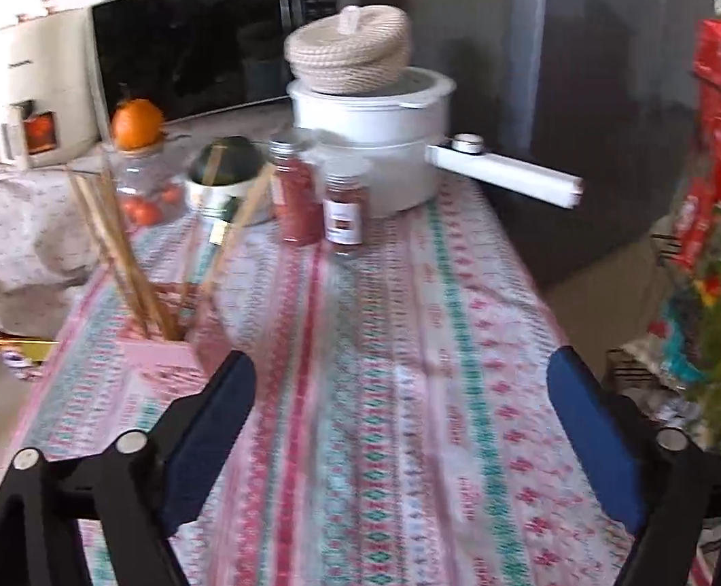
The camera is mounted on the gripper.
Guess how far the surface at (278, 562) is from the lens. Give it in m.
0.257 metres.

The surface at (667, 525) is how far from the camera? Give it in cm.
4.6 centimetres.

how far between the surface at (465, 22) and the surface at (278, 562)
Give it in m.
0.792 metres.

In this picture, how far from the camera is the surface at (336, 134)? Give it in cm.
51.6 centimetres.

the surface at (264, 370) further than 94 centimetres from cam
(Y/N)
N.

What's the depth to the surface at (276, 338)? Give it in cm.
43.9 centimetres.

